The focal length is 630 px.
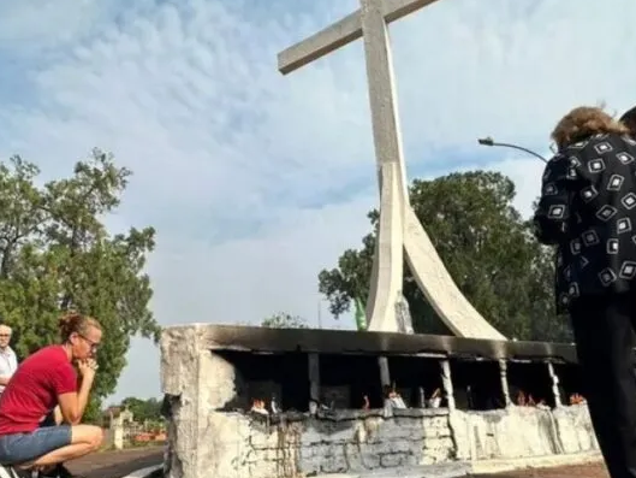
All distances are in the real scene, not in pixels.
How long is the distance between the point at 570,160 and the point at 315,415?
74.7 inches

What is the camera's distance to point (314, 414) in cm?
360

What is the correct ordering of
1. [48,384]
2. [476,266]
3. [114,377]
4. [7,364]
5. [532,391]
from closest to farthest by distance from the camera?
1. [48,384]
2. [532,391]
3. [7,364]
4. [114,377]
5. [476,266]

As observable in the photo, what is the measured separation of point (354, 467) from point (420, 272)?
3409 mm

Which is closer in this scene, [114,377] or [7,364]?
[7,364]

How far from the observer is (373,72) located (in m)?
7.41

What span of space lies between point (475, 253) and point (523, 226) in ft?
9.69

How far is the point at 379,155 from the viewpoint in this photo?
7240 millimetres

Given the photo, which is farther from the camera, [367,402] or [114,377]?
[114,377]

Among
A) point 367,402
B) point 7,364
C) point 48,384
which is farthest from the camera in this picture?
point 7,364

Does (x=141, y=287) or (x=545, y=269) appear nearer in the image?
(x=141, y=287)

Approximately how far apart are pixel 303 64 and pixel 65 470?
5930 mm

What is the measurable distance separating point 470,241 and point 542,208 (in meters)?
29.0

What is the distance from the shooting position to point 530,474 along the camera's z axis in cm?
399

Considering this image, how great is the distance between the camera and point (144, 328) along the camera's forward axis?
2513cm

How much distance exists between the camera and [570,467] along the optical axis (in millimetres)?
4408

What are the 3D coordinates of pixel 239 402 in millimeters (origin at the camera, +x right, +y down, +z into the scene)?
(-446, 911, 3505)

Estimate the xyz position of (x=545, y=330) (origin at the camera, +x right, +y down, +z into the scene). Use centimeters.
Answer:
(1065, 430, 3120)

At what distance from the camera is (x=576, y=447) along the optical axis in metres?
5.00

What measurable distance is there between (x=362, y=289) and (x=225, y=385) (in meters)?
29.8

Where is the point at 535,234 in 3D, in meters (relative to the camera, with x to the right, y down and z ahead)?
(1.05, -0.03, 3.18)

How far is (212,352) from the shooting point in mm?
3296

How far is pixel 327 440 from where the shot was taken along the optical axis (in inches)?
142
